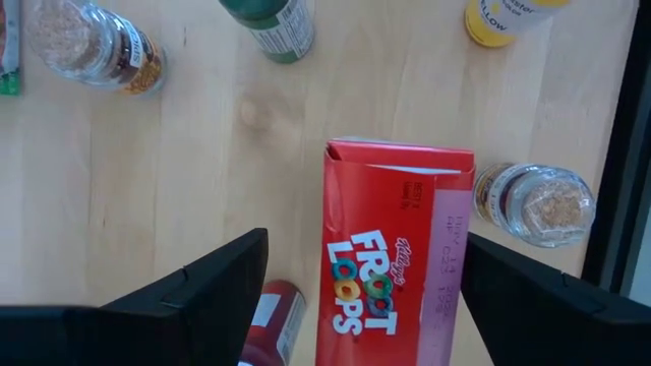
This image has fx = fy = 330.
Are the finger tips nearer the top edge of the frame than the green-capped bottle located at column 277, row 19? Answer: No.
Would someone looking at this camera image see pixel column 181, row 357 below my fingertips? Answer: Yes.
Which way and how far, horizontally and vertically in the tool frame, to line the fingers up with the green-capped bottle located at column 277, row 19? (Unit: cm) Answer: It's 3.2 centimetres to the left and 7.4 centimetres up in the gripper's frame.
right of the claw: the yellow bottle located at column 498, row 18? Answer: Yes
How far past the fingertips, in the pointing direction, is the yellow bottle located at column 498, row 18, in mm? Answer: Approx. 87 millimetres.
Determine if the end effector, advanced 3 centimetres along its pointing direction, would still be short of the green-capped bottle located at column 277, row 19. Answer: Yes
